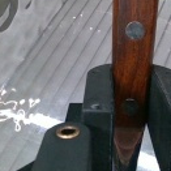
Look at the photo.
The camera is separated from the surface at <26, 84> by 20.4 cm.
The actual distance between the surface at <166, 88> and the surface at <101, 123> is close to 2.3 cm.
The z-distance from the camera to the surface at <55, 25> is 23.0 cm.
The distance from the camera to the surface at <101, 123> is 7.4 cm.
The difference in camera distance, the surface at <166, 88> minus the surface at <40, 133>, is -10.3 cm.
